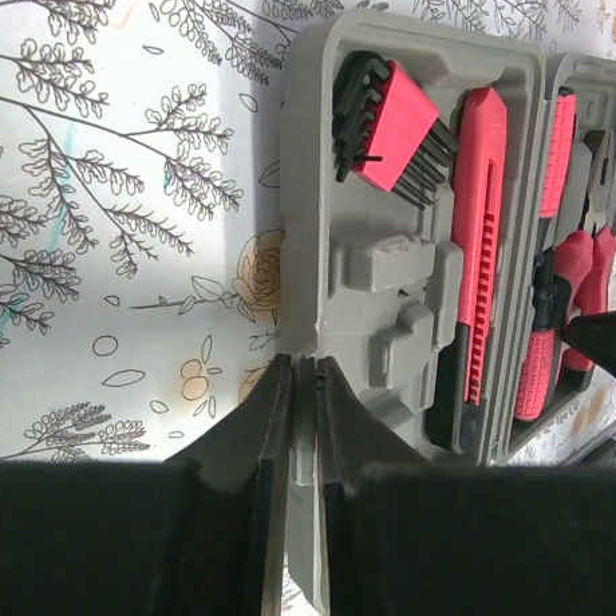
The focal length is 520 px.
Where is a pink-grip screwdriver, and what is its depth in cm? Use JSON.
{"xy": [536, 368], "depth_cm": 27.6}
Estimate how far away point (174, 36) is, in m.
0.12
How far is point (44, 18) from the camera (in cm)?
10.3
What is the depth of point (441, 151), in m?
0.19
